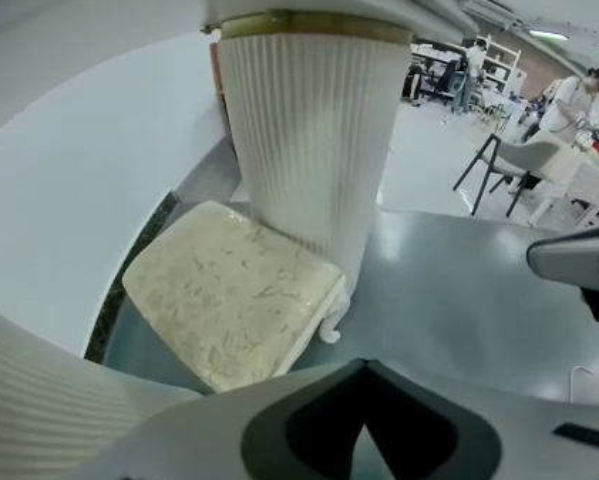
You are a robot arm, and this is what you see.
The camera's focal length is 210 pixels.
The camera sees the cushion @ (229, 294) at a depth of 13 inches.
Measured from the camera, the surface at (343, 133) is 11 inches away.
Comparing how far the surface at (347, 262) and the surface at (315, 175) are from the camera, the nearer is the surface at (315, 175).
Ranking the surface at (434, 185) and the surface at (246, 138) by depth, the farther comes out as the surface at (434, 185).
